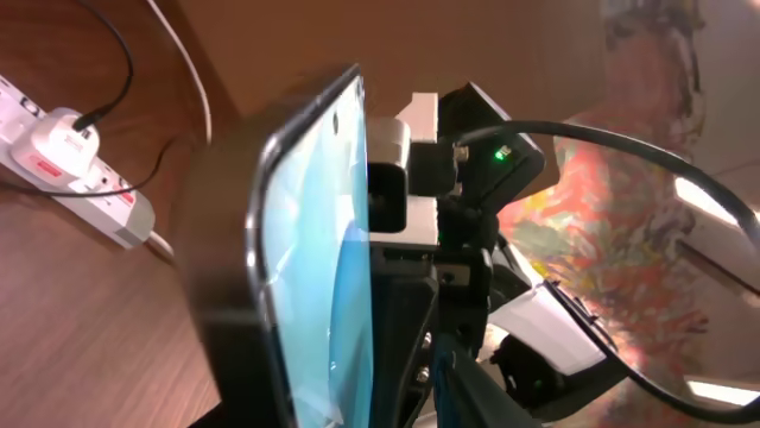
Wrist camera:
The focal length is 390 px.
**Question:** If this picture were projected onto a translucent screen, which side would the socket at (88, 189) be on for someone watching from behind it: left or right? Return JSON.
**Answer:** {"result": "right"}

**Question:** On which side of the charger at (50, 140), left or right as the camera sees it, should a brace go so it doesn't tip when the gripper pushes it sideways? Return JSON.
**Answer:** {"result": "left"}

**Question:** Which side of the socket at (88, 189) would you tap to send it toward the middle of the picture, left or right? Return JSON.
**Answer:** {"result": "left"}

